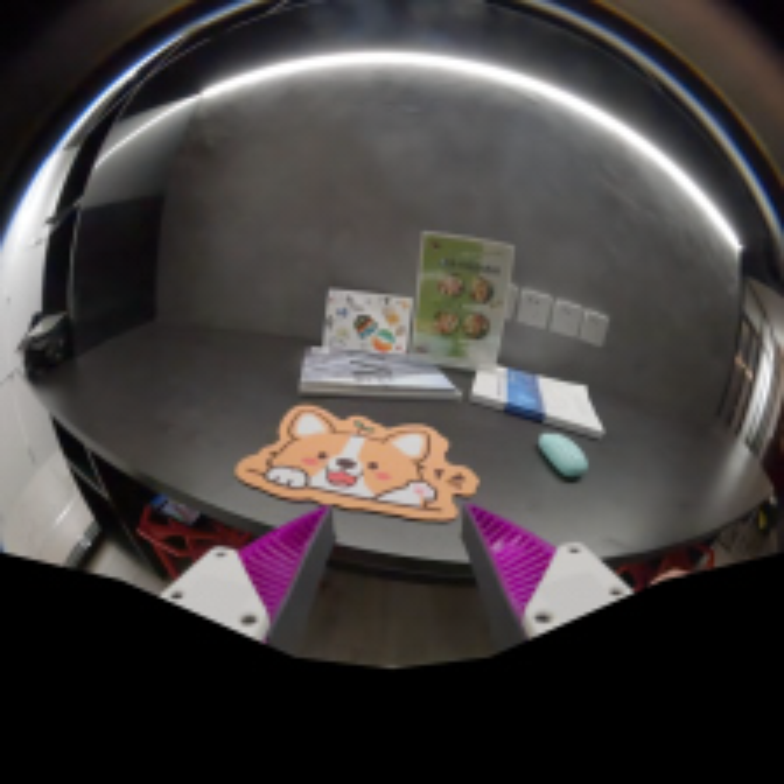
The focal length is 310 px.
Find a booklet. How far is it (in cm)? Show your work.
Location: (379, 369)
Opposite edges: (303, 370), (450, 378)
Size in the image = sqrt((450 - 303)**2 + (378 - 370)**2) = 147 px
Real size ~ 30.5 cm
Distance from the camera = focal length * real size / size in the image = 310 * 30.5 / 147 = 64.3 cm
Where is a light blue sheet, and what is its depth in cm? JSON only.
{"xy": [540, 400], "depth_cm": 59.0}
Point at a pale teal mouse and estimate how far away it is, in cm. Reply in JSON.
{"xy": [565, 453], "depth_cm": 40.3}
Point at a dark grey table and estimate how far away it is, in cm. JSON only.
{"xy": [211, 393], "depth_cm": 46.2}
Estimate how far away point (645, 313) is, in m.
0.667
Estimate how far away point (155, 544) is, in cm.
35.4
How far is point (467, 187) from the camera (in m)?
0.622
